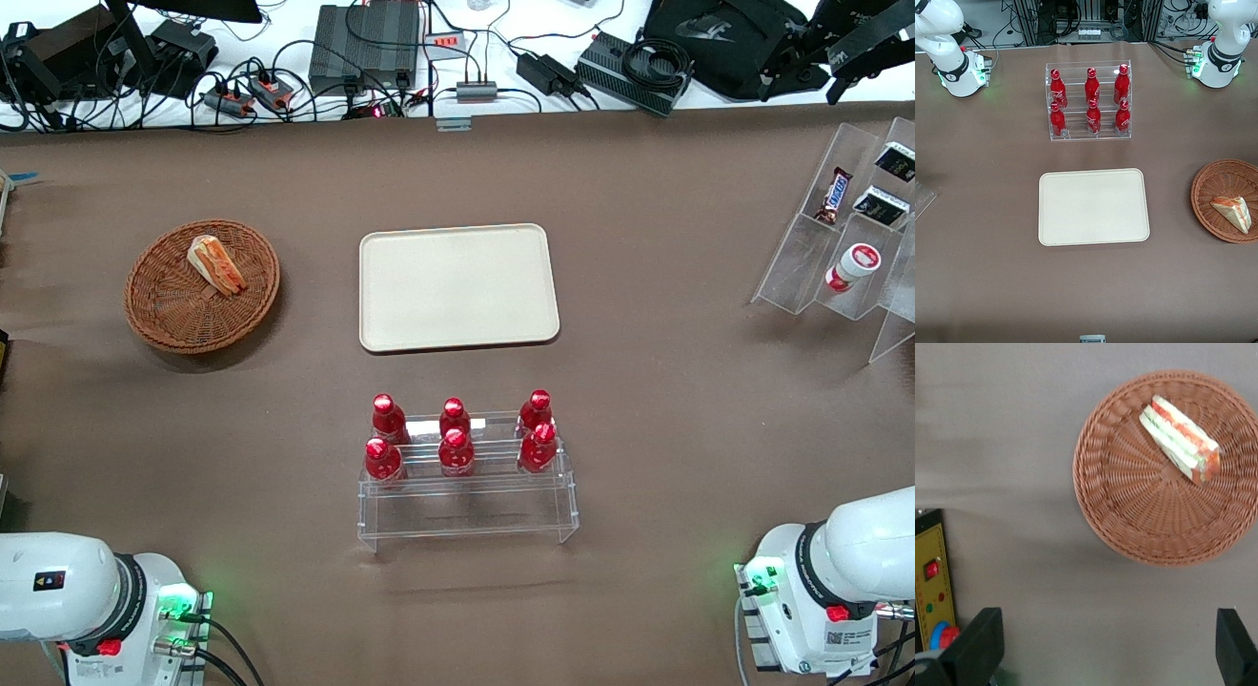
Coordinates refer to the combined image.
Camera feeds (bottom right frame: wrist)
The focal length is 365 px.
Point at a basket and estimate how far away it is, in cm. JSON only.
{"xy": [1118, 515], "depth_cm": 58.8}
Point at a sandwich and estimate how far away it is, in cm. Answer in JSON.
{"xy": [1179, 439], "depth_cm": 49.0}
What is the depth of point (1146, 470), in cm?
58.3
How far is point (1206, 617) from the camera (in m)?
0.650
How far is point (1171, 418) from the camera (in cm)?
51.1
